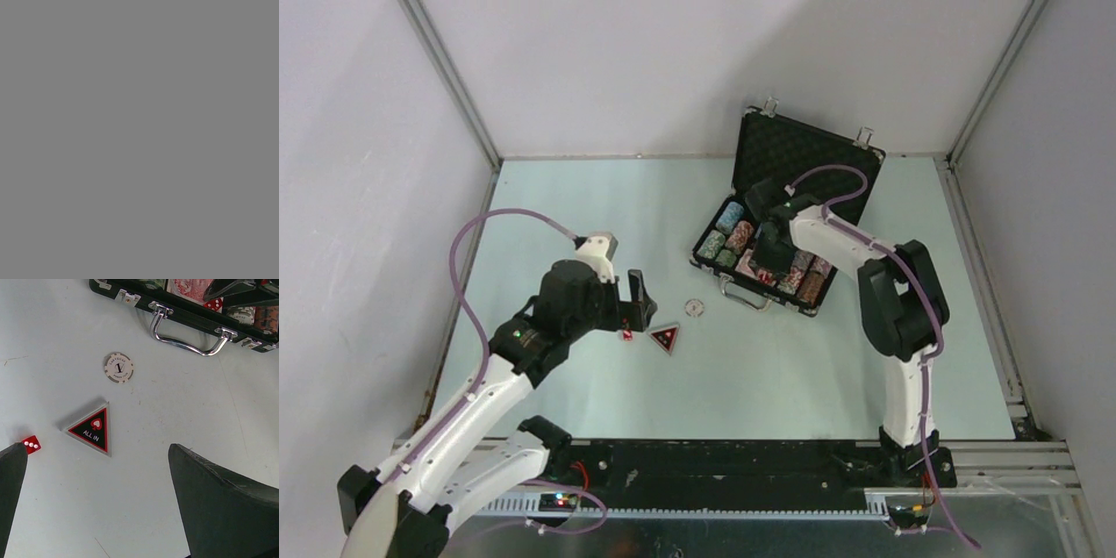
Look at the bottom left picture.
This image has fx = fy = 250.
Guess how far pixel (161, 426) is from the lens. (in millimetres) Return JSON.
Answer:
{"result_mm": 353}
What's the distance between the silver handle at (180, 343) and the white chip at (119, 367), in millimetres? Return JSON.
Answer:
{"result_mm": 99}
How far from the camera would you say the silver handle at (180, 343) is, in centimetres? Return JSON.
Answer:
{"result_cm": 36.7}
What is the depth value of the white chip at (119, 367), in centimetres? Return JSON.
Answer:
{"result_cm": 33.2}
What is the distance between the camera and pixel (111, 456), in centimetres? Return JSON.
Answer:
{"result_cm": 31.9}
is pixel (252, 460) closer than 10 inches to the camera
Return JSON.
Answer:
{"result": false}
